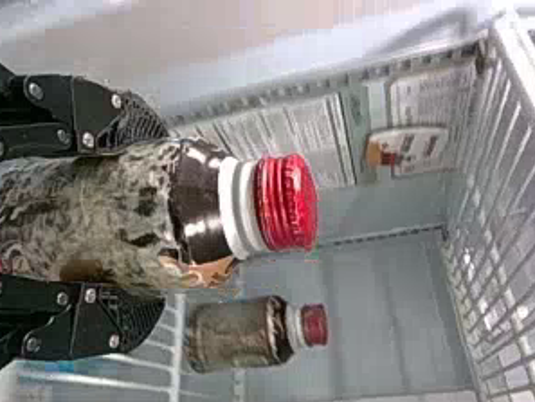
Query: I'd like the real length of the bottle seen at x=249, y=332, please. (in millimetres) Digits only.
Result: 128
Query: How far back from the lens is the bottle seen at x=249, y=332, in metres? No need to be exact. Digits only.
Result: 0.34
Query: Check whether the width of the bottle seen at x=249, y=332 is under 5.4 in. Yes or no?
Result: Yes.
